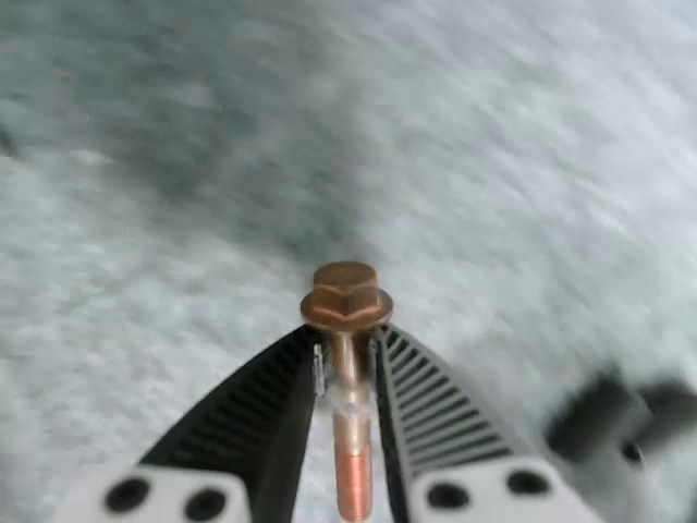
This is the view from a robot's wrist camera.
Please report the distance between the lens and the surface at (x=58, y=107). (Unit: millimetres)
131 millimetres
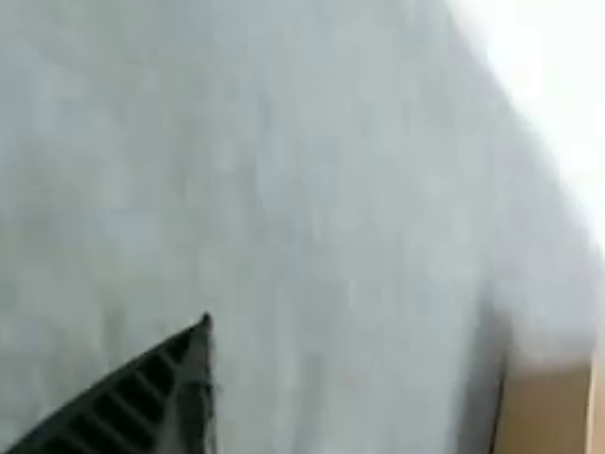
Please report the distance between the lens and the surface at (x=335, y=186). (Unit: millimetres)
338 millimetres
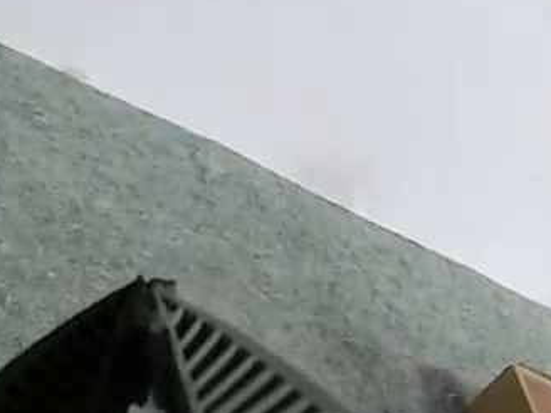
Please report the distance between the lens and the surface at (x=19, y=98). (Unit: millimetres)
399 millimetres
